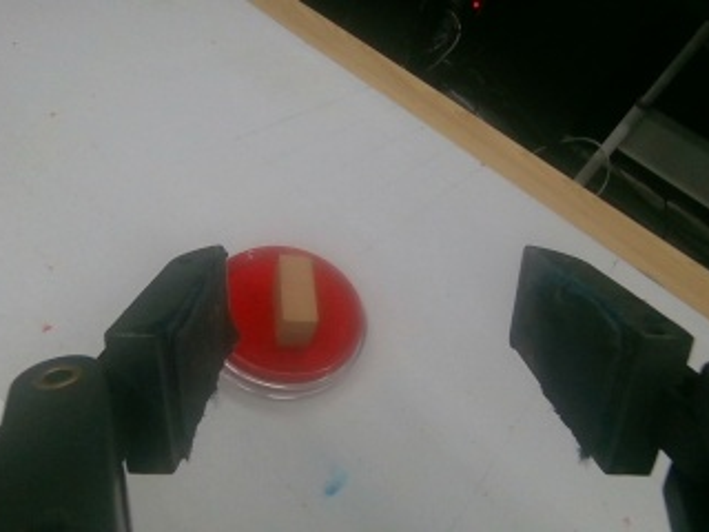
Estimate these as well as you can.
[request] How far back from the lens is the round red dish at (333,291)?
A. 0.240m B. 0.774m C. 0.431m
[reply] A. 0.240m
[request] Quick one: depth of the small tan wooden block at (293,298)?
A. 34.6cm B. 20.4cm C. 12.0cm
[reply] B. 20.4cm
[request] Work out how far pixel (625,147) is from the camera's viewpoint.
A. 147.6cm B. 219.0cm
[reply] A. 147.6cm
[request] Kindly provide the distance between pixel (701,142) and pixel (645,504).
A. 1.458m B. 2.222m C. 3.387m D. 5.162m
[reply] A. 1.458m
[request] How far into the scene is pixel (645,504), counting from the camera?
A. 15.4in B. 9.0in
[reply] B. 9.0in
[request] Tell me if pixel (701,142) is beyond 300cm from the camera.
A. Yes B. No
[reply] B. No
